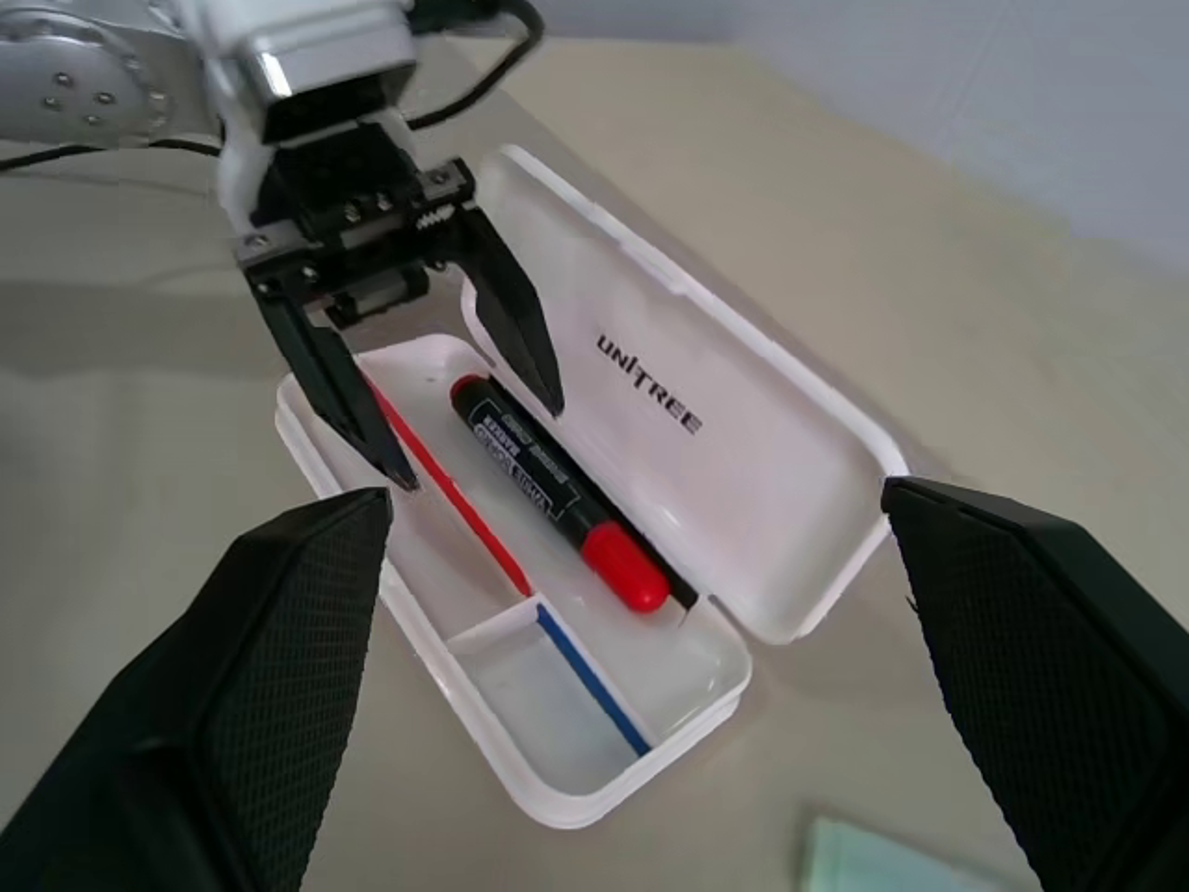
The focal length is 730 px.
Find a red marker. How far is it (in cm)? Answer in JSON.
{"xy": [543, 474], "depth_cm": 27.9}
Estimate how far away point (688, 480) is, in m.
0.254
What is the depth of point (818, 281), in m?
0.460
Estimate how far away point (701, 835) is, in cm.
21.4
